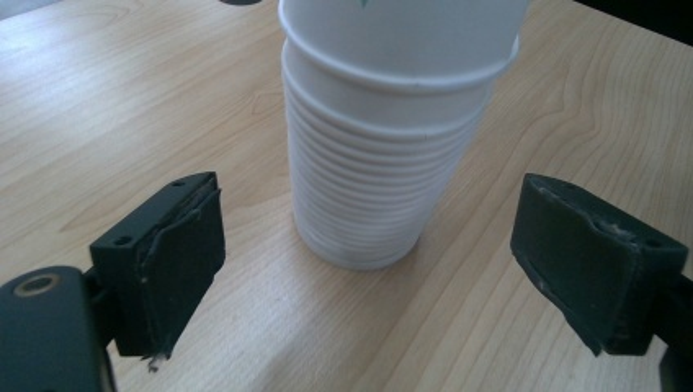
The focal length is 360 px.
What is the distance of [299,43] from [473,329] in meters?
0.147

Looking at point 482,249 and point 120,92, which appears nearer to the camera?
point 482,249

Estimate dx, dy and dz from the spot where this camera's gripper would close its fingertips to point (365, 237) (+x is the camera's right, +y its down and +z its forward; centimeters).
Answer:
(-0.2, 1.6, 4.3)

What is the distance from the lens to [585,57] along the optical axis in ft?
1.034

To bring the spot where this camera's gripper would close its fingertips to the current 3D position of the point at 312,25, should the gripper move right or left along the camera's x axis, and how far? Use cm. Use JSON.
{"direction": "left", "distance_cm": 1.9}

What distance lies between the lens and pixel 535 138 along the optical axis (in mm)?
249

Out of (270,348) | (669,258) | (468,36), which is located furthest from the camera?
(270,348)

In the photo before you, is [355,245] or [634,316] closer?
[634,316]

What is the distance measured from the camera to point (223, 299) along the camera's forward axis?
16.7 cm

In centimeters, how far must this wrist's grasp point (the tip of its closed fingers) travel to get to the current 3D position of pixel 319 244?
6.9

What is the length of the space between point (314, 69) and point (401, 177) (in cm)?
4.5

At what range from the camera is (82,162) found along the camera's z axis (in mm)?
205

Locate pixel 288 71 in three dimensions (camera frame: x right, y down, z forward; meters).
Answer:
(-0.018, -0.039, 0.111)

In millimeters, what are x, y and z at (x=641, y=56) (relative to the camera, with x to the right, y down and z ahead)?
(272, -129, 325)

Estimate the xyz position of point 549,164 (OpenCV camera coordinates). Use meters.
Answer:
(0.136, -0.021, 0.235)

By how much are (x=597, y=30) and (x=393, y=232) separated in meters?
0.345

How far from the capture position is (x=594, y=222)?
0.235 feet

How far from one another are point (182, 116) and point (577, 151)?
0.885 feet

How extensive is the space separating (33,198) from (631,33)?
50.4cm

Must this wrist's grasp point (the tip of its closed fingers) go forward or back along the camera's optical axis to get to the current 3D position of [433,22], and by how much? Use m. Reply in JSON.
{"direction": "back", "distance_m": 0.031}

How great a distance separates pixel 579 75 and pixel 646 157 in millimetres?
91

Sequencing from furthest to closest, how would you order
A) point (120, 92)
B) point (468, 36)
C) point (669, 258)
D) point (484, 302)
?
point (120, 92)
point (484, 302)
point (468, 36)
point (669, 258)

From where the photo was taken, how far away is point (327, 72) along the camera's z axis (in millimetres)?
98

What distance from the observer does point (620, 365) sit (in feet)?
0.542

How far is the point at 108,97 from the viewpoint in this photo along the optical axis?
23.6 cm

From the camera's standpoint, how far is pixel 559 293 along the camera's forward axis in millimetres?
81

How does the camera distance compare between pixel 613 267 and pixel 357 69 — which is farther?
pixel 357 69
